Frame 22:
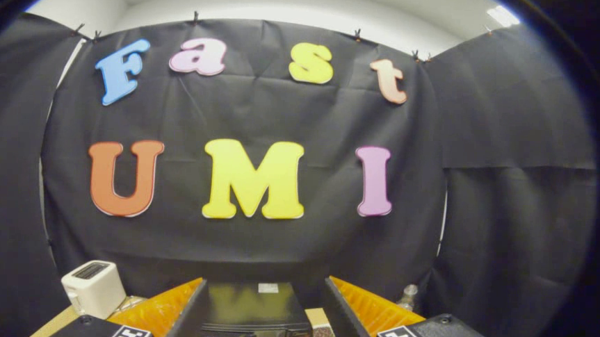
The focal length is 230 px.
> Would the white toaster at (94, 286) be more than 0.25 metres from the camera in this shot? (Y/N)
Y
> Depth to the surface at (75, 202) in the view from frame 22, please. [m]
Depth: 0.540 metres.
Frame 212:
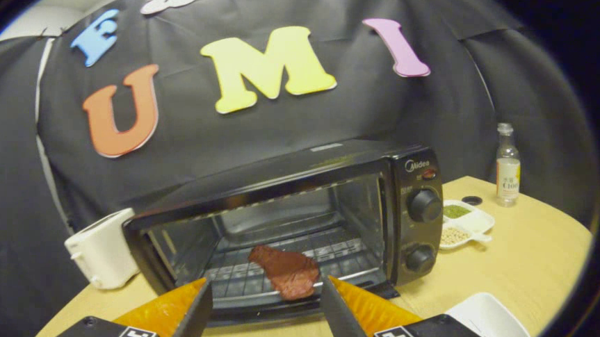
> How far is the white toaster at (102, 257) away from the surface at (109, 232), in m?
Best guess: 0.070 metres.
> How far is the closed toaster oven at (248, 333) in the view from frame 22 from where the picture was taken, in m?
Roughly 0.282 metres.
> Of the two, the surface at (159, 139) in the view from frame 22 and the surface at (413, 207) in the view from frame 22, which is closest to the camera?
The surface at (159, 139) in the view from frame 22.
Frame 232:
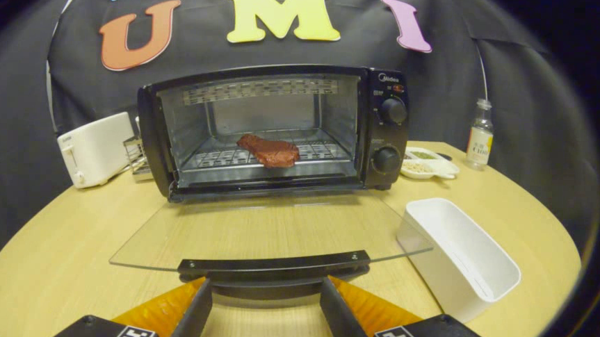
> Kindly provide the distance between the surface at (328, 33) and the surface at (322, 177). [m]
It's about 0.595 metres.
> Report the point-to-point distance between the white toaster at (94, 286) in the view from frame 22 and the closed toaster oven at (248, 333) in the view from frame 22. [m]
I'd say 0.481 metres.
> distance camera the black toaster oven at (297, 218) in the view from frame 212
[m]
The camera is 0.420 metres from the black toaster oven at (297, 218) in the view from frame 212.
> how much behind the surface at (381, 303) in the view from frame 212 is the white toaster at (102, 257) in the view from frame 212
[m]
0.208 metres farther.
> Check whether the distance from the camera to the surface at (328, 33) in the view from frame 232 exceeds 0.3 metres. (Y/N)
Y
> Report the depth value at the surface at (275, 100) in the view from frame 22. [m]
Somewhere near 0.824 metres.
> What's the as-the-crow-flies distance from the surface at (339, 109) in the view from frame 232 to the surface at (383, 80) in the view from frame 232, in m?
Around 0.106 metres.
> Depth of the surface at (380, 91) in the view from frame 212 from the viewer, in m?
Estimated at 0.624 metres.
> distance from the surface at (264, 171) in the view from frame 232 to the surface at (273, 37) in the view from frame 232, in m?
That's roughly 0.545 metres.
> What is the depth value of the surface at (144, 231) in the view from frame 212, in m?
I'd say 0.183 metres.
